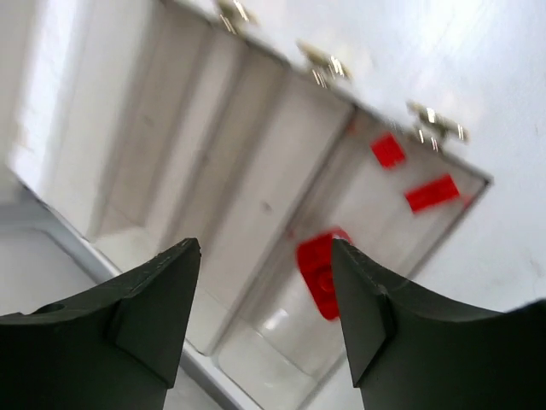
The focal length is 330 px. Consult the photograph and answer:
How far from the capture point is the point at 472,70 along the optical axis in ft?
0.681

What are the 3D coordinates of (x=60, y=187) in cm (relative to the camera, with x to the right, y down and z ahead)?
(-27.1, -2.8, 41.8)

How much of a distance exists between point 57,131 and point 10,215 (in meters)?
0.218

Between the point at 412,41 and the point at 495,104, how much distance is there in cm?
6.7

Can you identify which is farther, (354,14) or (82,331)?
(354,14)

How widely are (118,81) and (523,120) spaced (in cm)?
35.4

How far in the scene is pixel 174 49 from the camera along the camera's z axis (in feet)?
1.003

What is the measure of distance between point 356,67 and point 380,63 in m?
0.017

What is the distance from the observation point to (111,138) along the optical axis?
36.3cm

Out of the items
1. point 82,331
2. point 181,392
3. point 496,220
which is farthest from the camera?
point 181,392

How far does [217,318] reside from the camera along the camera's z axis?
33.7cm

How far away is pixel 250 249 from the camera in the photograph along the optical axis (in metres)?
0.306

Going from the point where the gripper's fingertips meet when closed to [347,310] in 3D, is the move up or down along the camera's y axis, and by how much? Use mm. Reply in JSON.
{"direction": "down", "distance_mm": 19}

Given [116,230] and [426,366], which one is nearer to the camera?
[426,366]

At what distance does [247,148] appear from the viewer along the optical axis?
0.289 meters

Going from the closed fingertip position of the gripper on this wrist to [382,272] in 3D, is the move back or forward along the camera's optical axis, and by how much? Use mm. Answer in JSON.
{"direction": "back", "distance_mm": 48}

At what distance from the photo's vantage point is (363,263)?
10.9cm

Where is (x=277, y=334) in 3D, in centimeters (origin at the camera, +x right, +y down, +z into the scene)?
(0.2, 11.5, 30.7)

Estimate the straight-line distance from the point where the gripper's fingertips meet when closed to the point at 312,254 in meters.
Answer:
0.092

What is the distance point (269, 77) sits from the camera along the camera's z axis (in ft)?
0.883

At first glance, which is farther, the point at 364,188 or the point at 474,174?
the point at 364,188

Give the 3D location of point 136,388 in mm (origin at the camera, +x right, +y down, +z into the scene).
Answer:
(-36, 46, 86)

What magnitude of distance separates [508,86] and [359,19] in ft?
0.348

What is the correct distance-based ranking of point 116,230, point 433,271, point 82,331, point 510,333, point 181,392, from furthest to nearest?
point 181,392
point 116,230
point 433,271
point 82,331
point 510,333

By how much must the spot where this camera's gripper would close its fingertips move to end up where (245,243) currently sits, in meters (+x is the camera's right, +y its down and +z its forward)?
(-0.022, 0.014, 0.158)

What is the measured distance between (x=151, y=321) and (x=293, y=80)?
21.7cm

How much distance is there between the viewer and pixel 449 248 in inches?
9.10
